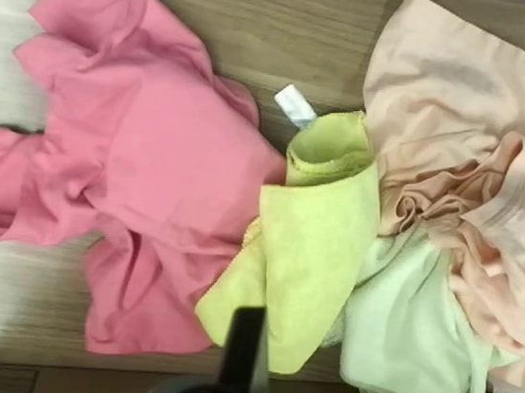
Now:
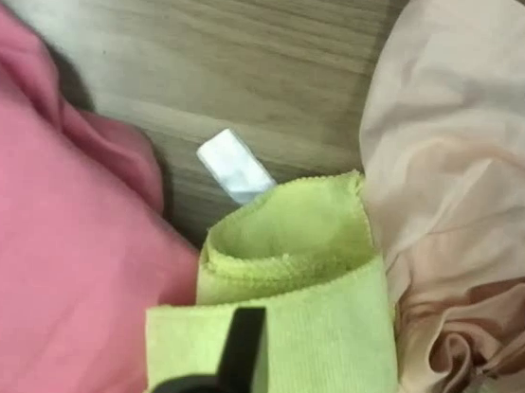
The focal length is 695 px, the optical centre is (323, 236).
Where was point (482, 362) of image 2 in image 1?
[421, 211]
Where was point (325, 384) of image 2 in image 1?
[350, 222]
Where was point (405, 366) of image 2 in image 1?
[383, 213]
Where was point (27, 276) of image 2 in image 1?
[204, 169]
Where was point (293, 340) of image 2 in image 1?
[335, 204]
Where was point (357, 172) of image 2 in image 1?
[362, 112]
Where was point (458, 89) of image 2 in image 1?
[418, 66]
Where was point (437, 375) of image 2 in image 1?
[398, 218]
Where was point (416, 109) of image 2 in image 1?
[395, 76]
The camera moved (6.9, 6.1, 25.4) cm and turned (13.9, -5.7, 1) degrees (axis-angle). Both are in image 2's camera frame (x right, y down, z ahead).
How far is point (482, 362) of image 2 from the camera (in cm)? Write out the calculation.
Match in image 1: (421, 211)
Lens distortion: small
Corrected for the turn = (421, 211) rotated by (-13.9, 5.7, -1) degrees = (497, 381)
Shift in y = 381 - 362 = 19 px
Pixels from centre = 381 - 236 = 145 px
Depth = (focal length · move down - pixels from centre · move ahead) / shift = (695 · 6.1 - 145 · 25.4) / 19 = (4239.5 - 3683) / 19 = 556.5 / 19 = 29.3 cm
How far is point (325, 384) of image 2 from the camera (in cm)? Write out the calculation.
Match in image 1: (350, 222)
Lens distortion: small
Corrected for the turn = (350, 222) rotated by (-13.9, 5.7, -1) degrees = (423, 393)
Shift in x = 423 - 325 = 98 px
Pixels from centre = 423 - 323 = 100 px
Depth = (focal length · move right - pixels from centre · move ahead) / shift = (695 · 6.9 - 100 · 25.4) / 98 = (4795.5 - 2540) / 98 = 2255.5 / 98 = 23.0 cm
